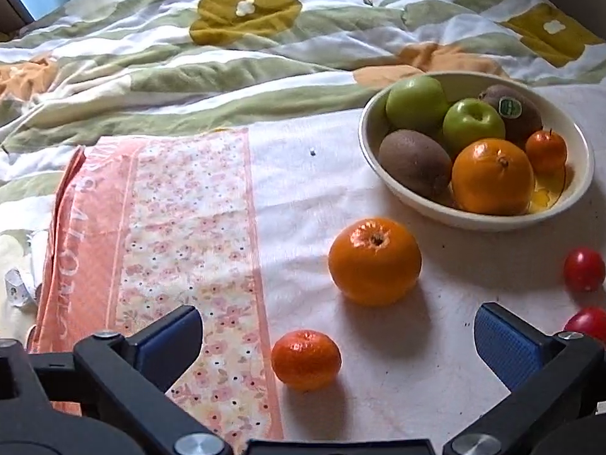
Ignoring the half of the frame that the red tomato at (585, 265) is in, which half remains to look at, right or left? Left
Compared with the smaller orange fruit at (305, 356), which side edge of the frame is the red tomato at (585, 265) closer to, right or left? Right
